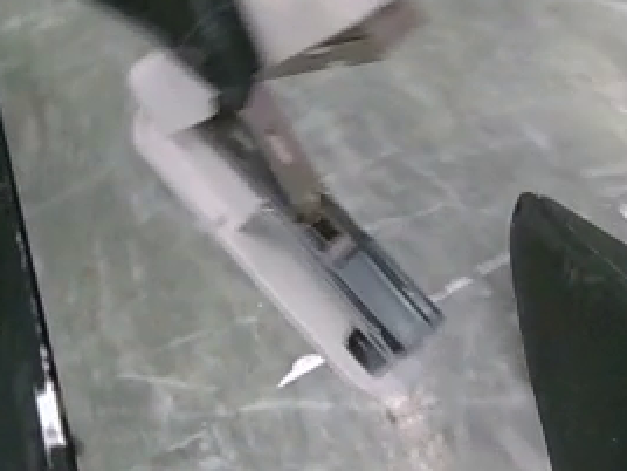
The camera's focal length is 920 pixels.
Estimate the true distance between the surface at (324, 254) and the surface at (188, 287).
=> 18.3 cm.
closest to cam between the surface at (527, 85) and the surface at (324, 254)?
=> The surface at (324, 254).
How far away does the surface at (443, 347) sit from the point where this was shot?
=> 36.1 cm.
